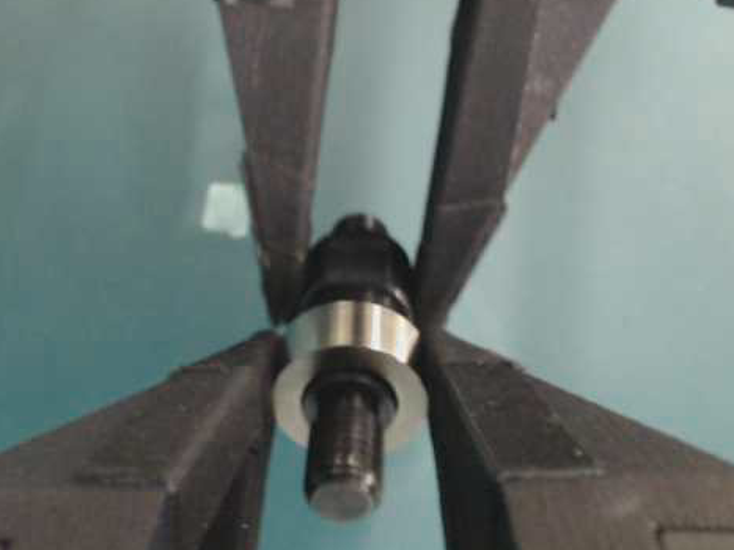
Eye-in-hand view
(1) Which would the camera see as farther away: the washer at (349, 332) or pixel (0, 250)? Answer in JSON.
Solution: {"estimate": "pixel (0, 250)"}
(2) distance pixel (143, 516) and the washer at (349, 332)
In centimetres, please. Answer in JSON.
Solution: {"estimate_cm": 7.8}
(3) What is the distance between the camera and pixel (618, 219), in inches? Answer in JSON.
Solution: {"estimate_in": 9.9}
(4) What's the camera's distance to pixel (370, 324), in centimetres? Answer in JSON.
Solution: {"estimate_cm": 15.5}
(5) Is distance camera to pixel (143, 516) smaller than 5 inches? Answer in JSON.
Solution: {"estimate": true}
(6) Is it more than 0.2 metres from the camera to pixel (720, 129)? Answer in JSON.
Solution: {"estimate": true}
